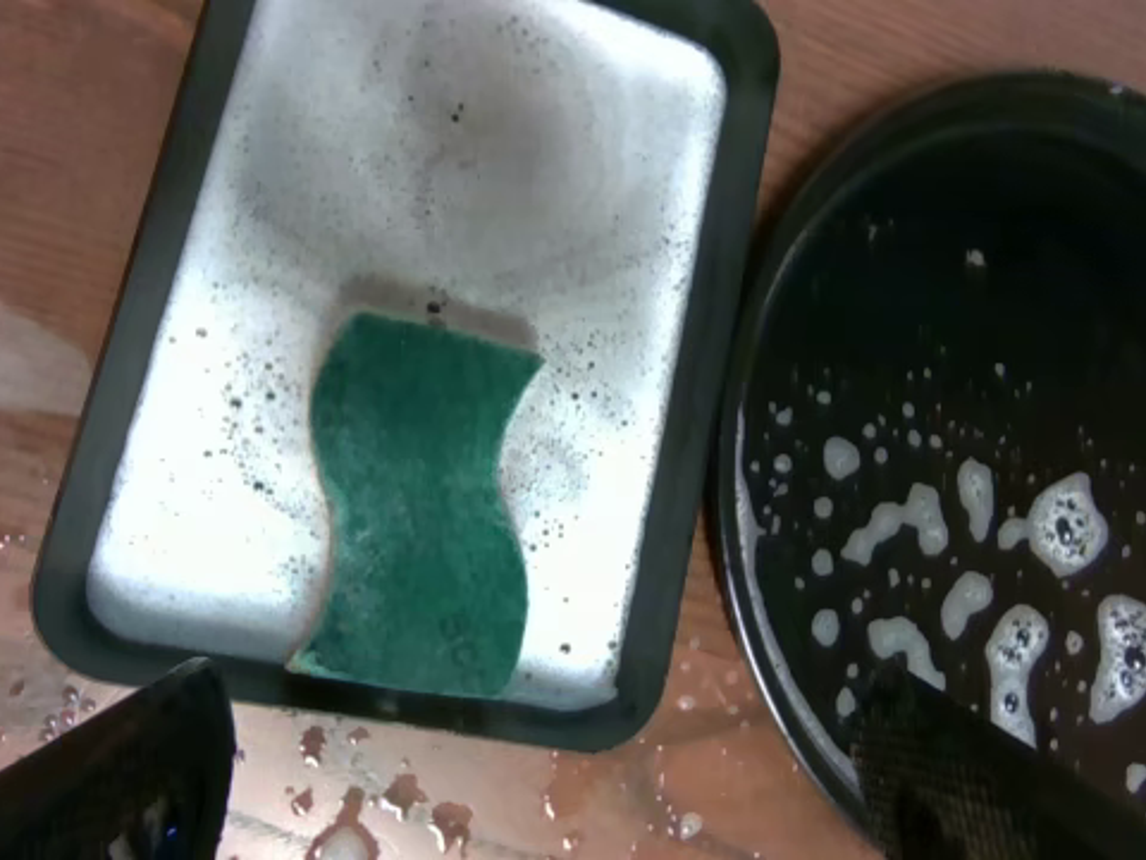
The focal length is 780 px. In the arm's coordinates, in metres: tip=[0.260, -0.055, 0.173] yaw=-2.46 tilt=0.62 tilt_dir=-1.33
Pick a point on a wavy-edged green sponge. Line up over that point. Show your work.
Wavy-edged green sponge: pixel (416, 514)
Spot straight below the gripper: (399, 585)
Gap right in the picture ~ 0.005 m
Gap up in the picture ~ 0.022 m
Picture right, in the arm's axes = (cos(yaw), sin(yaw)) = (cos(-2.46), sin(-2.46)) = (-0.777, -0.630)
Picture up, in the arm's axes = (-sin(yaw), cos(yaw)) = (0.630, -0.777)
Move = gap right * picture right + gap up * picture up = 0.005 * (-0.777, -0.630) + 0.022 * (0.630, -0.777) = (0.010, -0.020) m
Target = tip + move = (0.260, -0.055) + (0.010, -0.020) = (0.270, -0.075) m
Distance to move = sqrt(0.010**2 + (-0.020)**2) = 0.022 m
Lined up before the move (within 0.02 m)? 0.022 >= 0.02, so no
